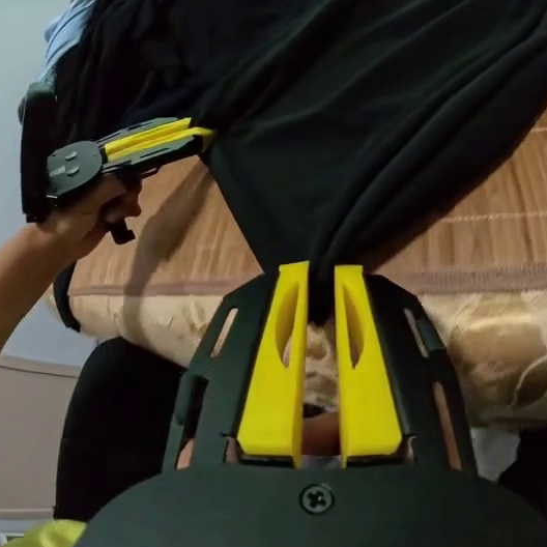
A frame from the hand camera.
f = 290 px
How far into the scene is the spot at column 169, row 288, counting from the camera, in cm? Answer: 30 centimetres.
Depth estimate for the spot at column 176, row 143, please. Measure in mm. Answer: Roughly 258 millimetres.
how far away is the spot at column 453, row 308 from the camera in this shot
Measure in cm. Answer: Its depth is about 13 centimetres.
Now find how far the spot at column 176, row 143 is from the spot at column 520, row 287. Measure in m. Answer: Roughly 0.30 metres in a straight line.
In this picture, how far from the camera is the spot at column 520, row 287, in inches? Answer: 4 inches, roughly.
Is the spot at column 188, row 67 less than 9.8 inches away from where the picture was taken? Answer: No.
